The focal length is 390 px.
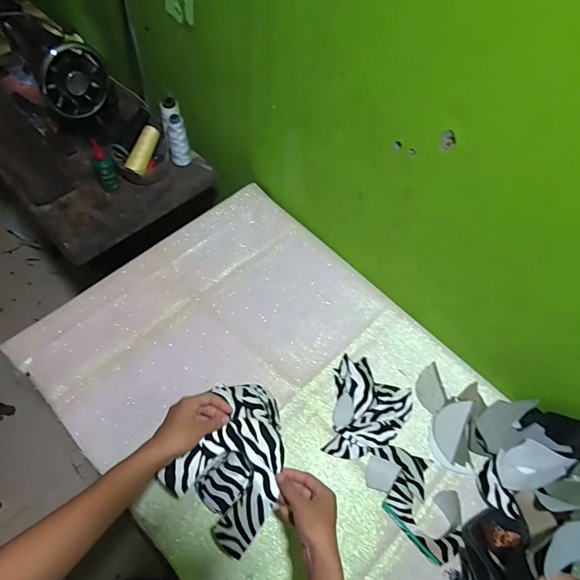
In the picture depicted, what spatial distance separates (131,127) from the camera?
0.897 m

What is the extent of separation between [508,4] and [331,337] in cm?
51.0

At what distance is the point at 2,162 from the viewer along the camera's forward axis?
93.3cm

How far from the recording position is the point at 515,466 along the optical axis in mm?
642

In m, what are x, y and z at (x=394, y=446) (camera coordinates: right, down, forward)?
(0.175, 0.266, 0.648)

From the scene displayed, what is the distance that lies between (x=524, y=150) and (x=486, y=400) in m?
0.436

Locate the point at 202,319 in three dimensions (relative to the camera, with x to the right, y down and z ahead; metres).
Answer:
(-0.174, 0.060, 0.748)

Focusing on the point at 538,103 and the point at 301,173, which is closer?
the point at 538,103

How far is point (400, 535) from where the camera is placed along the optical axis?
0.577m

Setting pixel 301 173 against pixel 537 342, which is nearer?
pixel 537 342

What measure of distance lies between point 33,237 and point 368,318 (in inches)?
59.65

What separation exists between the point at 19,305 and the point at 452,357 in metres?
1.643

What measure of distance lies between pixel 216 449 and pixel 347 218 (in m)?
0.473

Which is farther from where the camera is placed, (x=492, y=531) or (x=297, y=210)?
(x=297, y=210)

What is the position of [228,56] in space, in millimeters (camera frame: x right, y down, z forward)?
(-119, -435, 769)

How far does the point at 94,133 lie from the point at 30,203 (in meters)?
0.215

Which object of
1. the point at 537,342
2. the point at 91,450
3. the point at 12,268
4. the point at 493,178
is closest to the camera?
the point at 493,178

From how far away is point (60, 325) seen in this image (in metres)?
0.694

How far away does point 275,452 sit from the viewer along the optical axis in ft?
1.743

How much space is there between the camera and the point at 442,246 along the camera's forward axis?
2.164 feet

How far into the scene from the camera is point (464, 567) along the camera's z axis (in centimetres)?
54.8

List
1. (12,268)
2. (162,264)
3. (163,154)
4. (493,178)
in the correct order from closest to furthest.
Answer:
(493,178) → (162,264) → (163,154) → (12,268)

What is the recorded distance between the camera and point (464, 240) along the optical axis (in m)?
0.629
